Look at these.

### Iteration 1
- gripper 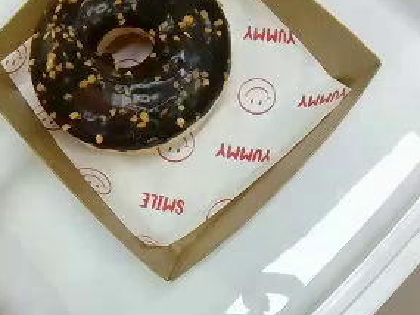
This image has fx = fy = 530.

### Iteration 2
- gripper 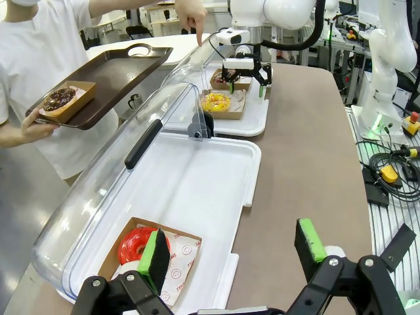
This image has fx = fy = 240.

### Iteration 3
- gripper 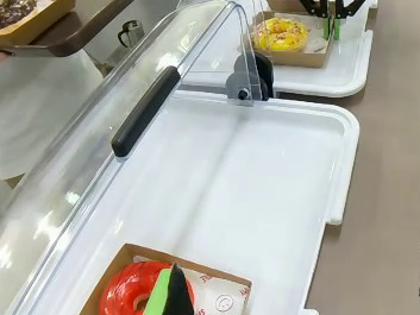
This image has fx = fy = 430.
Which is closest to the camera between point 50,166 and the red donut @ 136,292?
point 50,166
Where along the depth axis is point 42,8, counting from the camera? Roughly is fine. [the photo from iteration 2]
roughly 43 cm
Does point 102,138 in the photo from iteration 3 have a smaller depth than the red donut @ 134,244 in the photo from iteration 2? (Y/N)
Y
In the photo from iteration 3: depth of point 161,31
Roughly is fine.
roughly 42 cm
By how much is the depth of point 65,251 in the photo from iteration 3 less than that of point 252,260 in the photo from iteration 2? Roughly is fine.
11 cm
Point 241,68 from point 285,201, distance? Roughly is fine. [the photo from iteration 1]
roughly 7 cm
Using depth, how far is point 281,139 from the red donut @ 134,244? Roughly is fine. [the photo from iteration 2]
roughly 43 cm
